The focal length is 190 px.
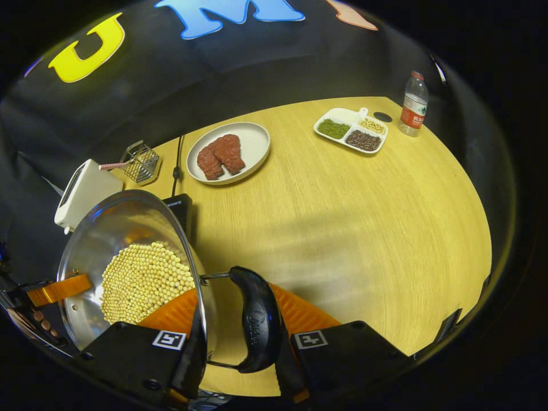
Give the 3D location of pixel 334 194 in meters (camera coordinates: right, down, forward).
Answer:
(0.108, -0.021, 0.312)

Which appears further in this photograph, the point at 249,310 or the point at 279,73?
the point at 279,73

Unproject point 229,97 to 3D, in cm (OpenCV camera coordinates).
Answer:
(-11.5, -37.4, 45.4)

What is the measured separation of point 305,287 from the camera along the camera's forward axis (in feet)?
0.786

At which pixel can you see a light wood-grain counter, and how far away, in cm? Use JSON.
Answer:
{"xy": [358, 229], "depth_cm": 27.1}

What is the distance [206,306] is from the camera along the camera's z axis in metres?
0.084

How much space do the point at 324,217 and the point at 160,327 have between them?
27.7 centimetres

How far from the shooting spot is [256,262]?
10.84 inches

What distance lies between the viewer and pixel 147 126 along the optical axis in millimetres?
455

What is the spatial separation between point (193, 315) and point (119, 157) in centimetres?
77.3

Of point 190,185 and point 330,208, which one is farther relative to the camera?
point 190,185

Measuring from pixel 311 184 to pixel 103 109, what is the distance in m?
0.691

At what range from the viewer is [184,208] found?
291 millimetres

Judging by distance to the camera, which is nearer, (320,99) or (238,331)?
(238,331)

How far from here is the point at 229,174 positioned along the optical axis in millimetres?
382

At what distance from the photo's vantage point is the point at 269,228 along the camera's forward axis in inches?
12.00

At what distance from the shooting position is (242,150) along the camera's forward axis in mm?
411

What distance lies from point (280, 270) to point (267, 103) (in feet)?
1.738
